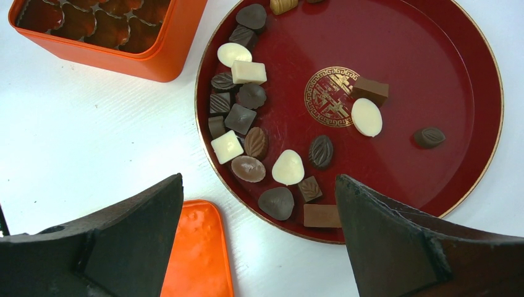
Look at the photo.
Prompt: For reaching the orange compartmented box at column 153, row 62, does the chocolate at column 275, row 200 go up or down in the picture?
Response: up

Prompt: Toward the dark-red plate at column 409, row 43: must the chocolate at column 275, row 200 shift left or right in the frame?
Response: right

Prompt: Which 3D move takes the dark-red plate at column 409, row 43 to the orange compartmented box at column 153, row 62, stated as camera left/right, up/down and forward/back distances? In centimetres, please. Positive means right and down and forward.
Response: [-28, 3, -2]

